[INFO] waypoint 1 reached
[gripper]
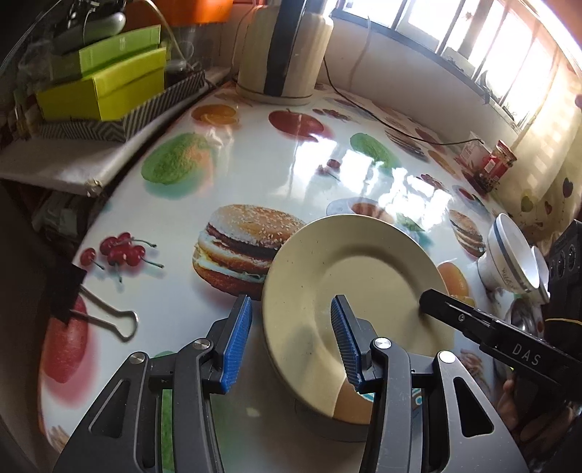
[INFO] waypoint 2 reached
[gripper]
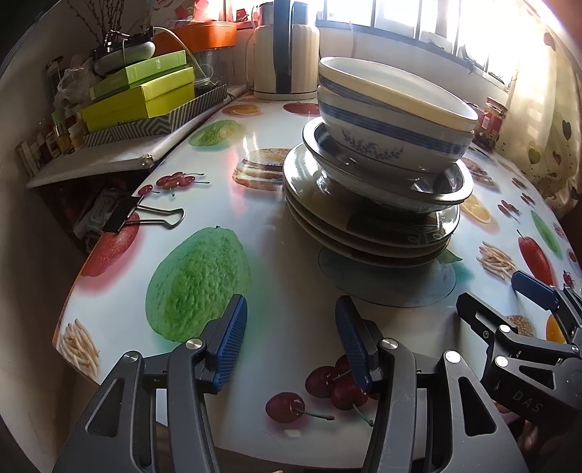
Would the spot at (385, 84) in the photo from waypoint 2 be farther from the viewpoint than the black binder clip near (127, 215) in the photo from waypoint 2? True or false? False
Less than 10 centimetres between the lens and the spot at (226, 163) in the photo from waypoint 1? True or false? False
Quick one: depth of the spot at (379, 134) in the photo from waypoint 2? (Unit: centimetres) 9.5
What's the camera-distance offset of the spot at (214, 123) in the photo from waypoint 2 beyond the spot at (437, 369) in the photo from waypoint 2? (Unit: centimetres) 24.5
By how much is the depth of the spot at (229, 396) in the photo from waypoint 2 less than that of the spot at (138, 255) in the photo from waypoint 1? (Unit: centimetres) 5.2
